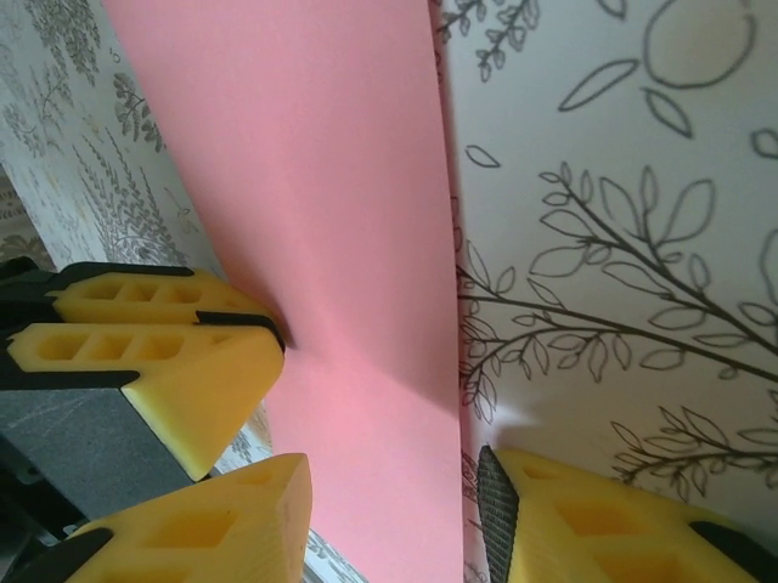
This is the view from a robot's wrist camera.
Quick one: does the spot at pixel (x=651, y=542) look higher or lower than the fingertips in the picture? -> The spot at pixel (x=651, y=542) is lower in the picture.
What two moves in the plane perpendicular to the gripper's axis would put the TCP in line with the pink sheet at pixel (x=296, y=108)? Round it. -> Move 0.02m left and 0.07m up.
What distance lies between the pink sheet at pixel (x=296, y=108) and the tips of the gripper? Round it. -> It measures 0.07m.
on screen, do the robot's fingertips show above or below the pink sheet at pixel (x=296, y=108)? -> The robot's fingertips appear below the pink sheet at pixel (x=296, y=108) in the image.
